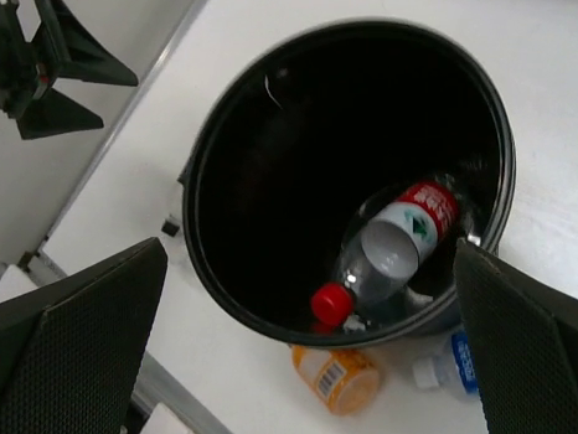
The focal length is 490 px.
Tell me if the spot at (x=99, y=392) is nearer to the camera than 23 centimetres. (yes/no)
Yes
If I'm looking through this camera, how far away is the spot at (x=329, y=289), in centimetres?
40 centimetres
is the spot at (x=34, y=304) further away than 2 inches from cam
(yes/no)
Yes
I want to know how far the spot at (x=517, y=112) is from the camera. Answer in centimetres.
55 centimetres
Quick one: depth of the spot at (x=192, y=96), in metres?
0.79 metres
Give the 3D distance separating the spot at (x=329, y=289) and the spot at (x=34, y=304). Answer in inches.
12 inches
